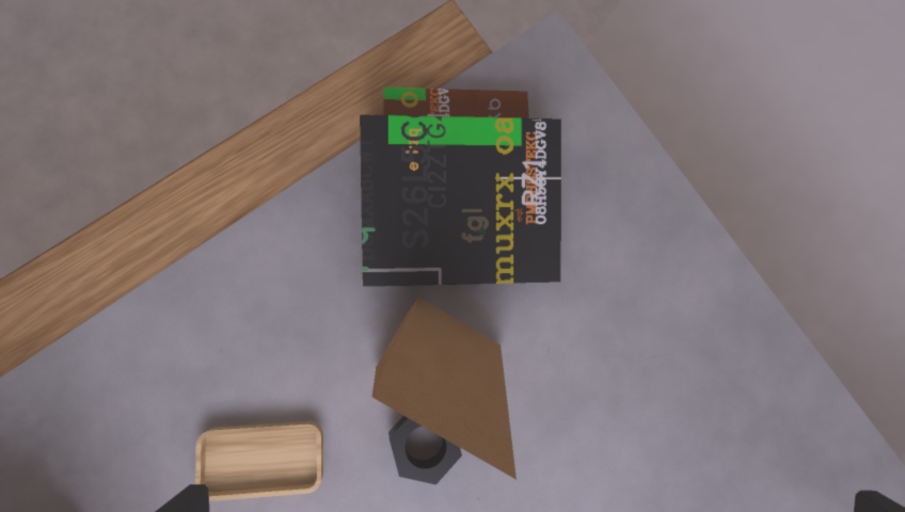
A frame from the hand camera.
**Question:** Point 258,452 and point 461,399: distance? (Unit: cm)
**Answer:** ~15.1 cm

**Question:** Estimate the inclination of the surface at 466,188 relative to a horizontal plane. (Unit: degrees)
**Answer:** ~10 degrees

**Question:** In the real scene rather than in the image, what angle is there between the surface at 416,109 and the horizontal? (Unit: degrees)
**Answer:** ~0 degrees

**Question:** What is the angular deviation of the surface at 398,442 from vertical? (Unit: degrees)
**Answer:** ~90 degrees

